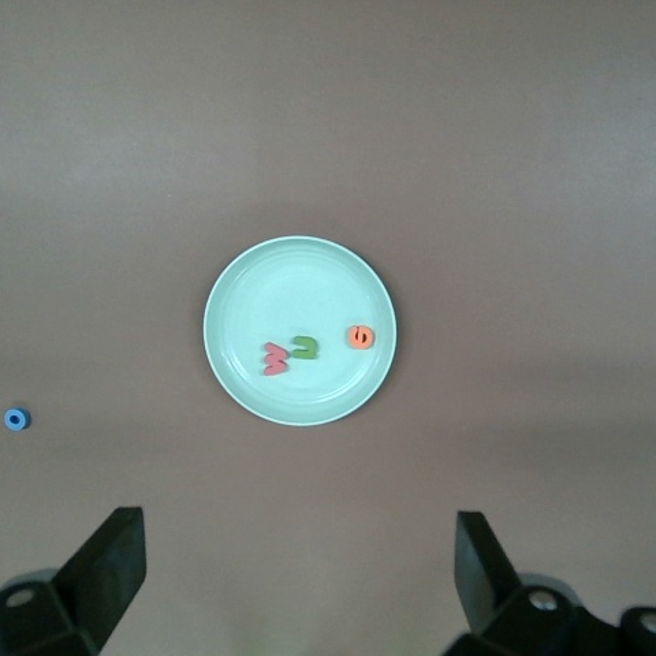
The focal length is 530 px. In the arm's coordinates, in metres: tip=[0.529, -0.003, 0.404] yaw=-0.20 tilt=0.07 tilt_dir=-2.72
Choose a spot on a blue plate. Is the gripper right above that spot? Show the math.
Blue plate: pixel (289, 287)
Going straight down, the gripper lands at: (345, 327)
Offset right in the image ≈ -0.059 m
Offset up in the image ≈ 0.043 m
Image right, in the arm's axes = (cos(yaw), sin(yaw)) = (cos(-0.20), sin(-0.20)) = (0.980, -0.199)
Image up, in the arm's axes = (-sin(yaw), cos(yaw)) = (0.199, 0.980)
Move = offset right × image right + offset up × image up = -0.059 × (0.980, -0.199) + 0.043 × (0.199, 0.980) = (-0.049, 0.054) m
Target = tip + move = (0.529, -0.003) + (-0.049, 0.054) = (0.480, 0.051) m
Length of the move = √((-0.049)² + 0.054²) = 0.073 m
Lined up (within 0.02 m)? 0.073 ≥ 0.02, so no
